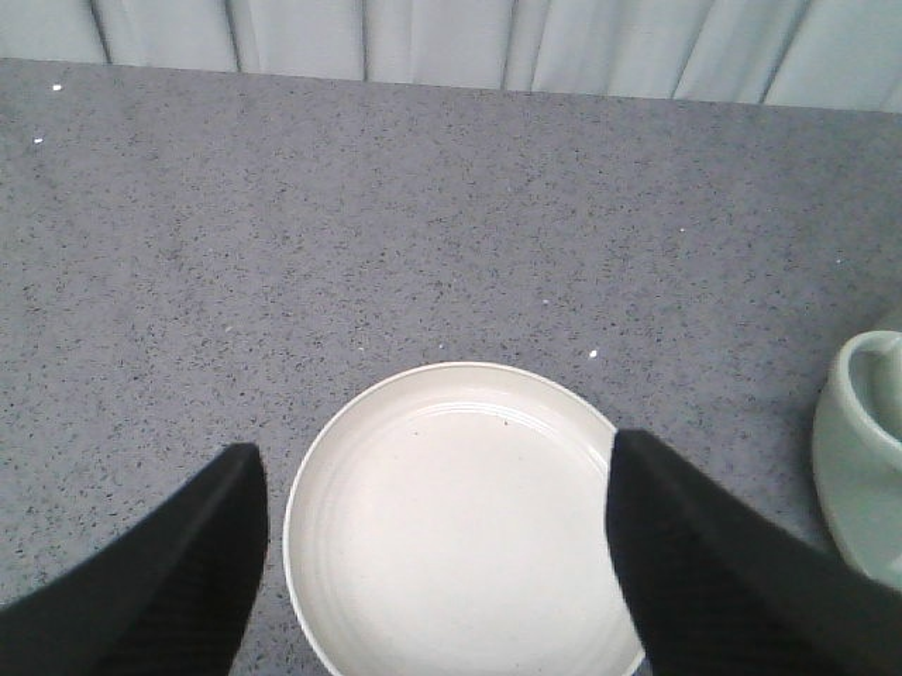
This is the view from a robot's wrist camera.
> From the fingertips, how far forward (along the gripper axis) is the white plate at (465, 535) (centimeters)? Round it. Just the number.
20
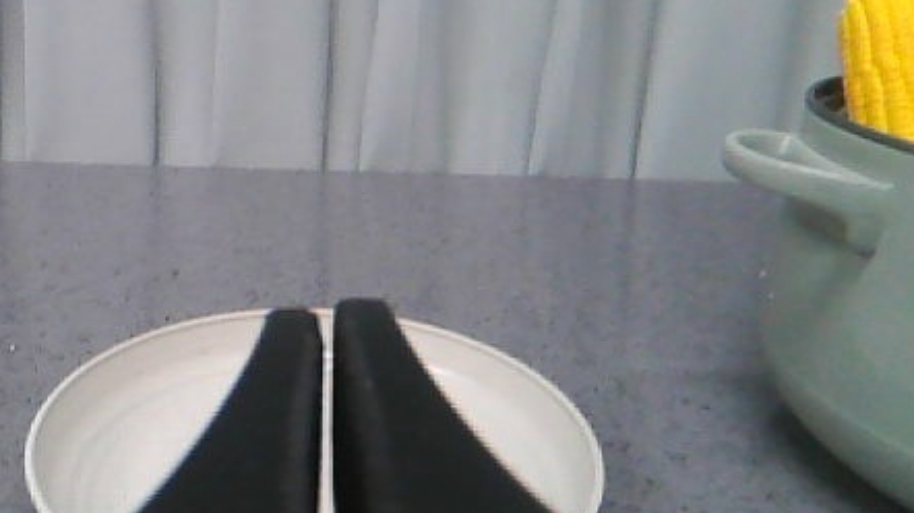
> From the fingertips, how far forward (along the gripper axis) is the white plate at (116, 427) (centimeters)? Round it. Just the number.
22
